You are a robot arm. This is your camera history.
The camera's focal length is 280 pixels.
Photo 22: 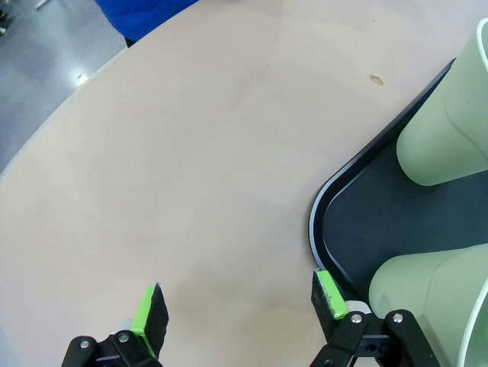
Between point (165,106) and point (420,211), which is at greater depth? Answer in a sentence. Comparing point (165,106) with point (420,211), the object at greater depth is point (165,106).
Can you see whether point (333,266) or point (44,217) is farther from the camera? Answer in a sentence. Comparing point (44,217) and point (333,266), the more distant object is point (44,217).
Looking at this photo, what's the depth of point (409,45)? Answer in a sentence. From where the picture was taken, point (409,45) is about 0.265 m away.
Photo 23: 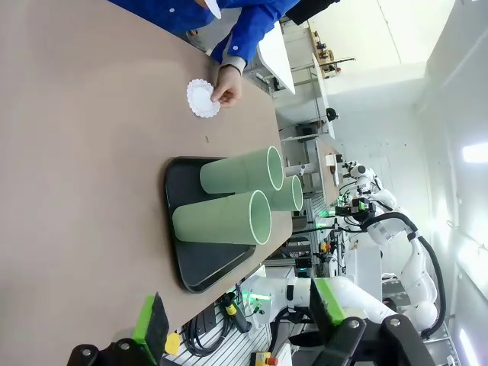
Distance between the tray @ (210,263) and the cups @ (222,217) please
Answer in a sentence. The cups @ (222,217) lie at a distance from the tray @ (210,263) of about 0.191 m.
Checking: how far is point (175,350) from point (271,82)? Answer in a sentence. Measured point to point, point (175,350) and point (271,82) are 4.181 m apart.
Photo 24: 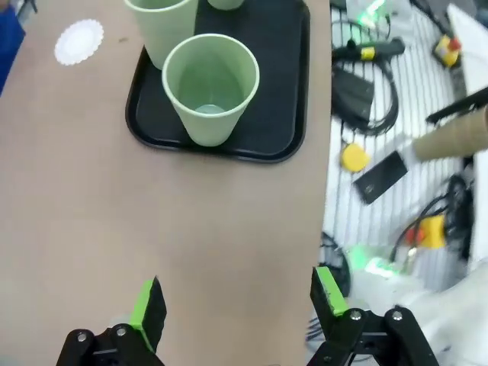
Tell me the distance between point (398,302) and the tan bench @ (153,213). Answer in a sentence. The Euclidean distance from point (398,302) to the tan bench @ (153,213) measures 0.405 m.
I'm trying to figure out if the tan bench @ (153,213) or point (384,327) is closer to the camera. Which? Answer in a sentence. Of the two, the tan bench @ (153,213) and point (384,327), the one nearest the camera is point (384,327).
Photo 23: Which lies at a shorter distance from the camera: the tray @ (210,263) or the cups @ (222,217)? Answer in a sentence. Out of the tray @ (210,263) and the cups @ (222,217), closest to the camera is the cups.
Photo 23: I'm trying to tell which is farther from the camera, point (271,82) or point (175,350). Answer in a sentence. Checking point (271,82) against point (175,350), the farther from the camera turns out to be point (271,82).
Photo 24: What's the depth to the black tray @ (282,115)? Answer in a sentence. Relative to the camera, the black tray @ (282,115) sits at a depth of 0.403 m.
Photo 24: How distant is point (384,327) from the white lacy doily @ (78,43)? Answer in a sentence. The straight-line distance between the white lacy doily @ (78,43) and point (384,327) is 0.537 m.
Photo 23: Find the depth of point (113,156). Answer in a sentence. The photo places point (113,156) at a depth of 0.377 m.
